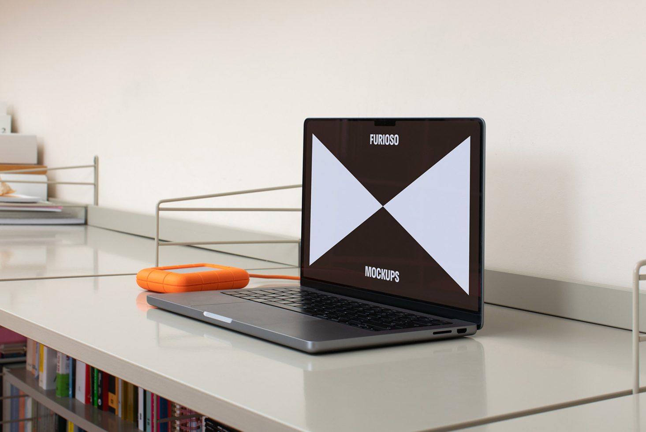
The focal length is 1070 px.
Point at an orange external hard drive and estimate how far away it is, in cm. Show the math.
Pixel: (191, 277)
Edge pixels: (137, 279), (248, 276)
Size in the image = √((248 − 137)² + (279 − 276)²) = 111 px
Real size ≈ 13.6 cm
Depth = focal length × real size / size in the image = 1070 × 13.6 / 111 = 131.1 cm
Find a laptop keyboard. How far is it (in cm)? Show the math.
Pixel: (337, 308)
Edge pixels: (223, 293), (449, 322)
Size in the image = √((449 − 223)² + (322 − 293)²) = 228 px
Real size ≈ 24.9 cm
Depth = focal length × real size / size in the image = 1070 × 24.9 / 228 = 116.9 cm
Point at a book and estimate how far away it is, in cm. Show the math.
Pixel: (62, 375)
Edge pixels: (62, 352), (62, 397)
Size in the image = 397 − 352 = 45 px
Real size ≈ 7.0 cm
Depth = focal length × real size / size in the image = 1070 × 7.0 / 45 = 166.4 cm
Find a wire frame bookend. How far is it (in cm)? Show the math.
Pixel: (217, 209)
Edge pixels: (155, 229), (298, 208)
Size in the image = √((298 − 155)² + (229 − 208)²) = 145 px
Real size ≈ 19.8 cm
Depth = focal length × real size / size in the image = 1070 × 19.8 / 145 = 146.1 cm
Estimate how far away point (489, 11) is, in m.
1.365
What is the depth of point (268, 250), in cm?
170.8
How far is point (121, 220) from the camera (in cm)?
217.1
